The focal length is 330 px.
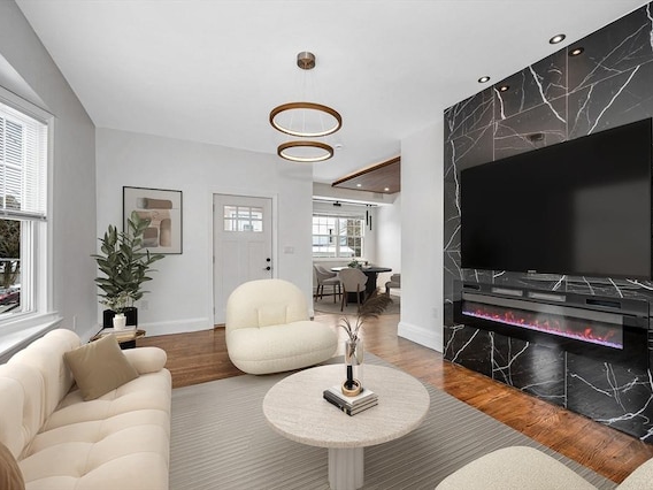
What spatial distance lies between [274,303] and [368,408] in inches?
78.3

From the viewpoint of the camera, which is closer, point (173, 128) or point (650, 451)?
point (650, 451)

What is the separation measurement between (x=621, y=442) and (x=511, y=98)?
2791 millimetres

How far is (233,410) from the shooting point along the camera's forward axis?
8.23 ft

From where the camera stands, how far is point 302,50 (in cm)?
262

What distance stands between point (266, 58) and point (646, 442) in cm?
387

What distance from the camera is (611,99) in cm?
226

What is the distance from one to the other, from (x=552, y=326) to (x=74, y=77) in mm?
4764

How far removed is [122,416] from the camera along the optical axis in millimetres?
1637

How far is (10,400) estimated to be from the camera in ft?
4.37

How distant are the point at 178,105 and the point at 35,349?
286 centimetres

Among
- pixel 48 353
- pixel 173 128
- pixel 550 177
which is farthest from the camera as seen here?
pixel 173 128

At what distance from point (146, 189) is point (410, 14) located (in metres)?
4.01

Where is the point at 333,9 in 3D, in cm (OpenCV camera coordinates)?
(5, -156, 217)

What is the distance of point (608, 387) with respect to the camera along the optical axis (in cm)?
222

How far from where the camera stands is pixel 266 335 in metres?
3.11

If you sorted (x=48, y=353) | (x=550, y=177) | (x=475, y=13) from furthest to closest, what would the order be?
(x=550, y=177)
(x=475, y=13)
(x=48, y=353)

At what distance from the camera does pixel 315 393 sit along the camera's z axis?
193 centimetres

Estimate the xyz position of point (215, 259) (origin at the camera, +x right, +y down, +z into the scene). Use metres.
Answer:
(-1.71, 0.22, 5.14)

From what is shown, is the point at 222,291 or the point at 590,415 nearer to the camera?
the point at 590,415

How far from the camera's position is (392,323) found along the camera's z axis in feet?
17.3

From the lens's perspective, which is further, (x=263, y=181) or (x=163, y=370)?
(x=263, y=181)

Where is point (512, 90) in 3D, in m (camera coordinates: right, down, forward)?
(1.72, -1.43, 2.96)
